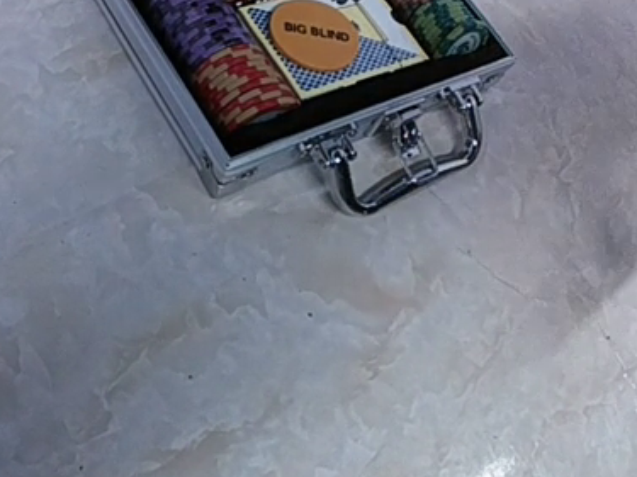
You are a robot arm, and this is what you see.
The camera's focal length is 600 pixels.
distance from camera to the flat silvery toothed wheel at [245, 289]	no flat silvery toothed wheel in view
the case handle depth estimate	306 mm
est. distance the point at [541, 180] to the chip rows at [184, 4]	232 mm
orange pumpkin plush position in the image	not in the image
